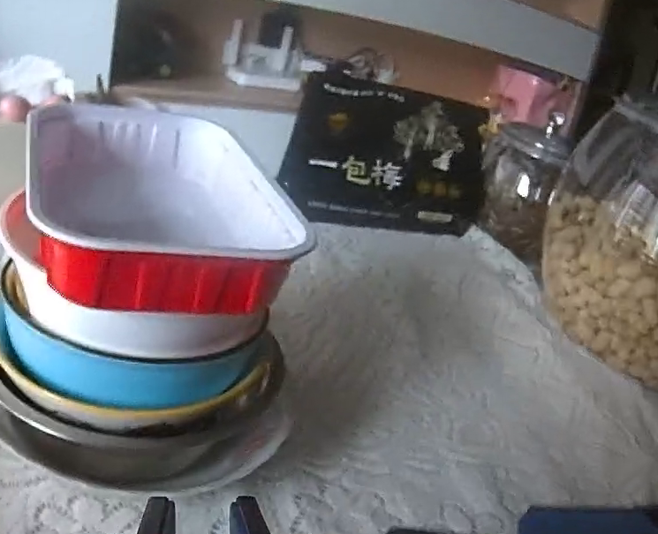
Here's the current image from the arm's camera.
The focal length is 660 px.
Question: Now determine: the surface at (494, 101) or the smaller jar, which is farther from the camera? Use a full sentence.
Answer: Of the surface at (494, 101) and the smaller jar, the one farther from the camera is the surface at (494, 101).

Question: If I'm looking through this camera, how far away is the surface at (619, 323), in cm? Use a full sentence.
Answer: Measured from the camera, the surface at (619, 323) is 57.8 cm away.

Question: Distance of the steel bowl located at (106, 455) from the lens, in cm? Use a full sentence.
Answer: The estimated depth of the steel bowl located at (106, 455) from the camera is 28.6 cm.

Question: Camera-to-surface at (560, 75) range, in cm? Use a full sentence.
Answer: From where the picture was taken, the surface at (560, 75) is about 234.6 cm away.

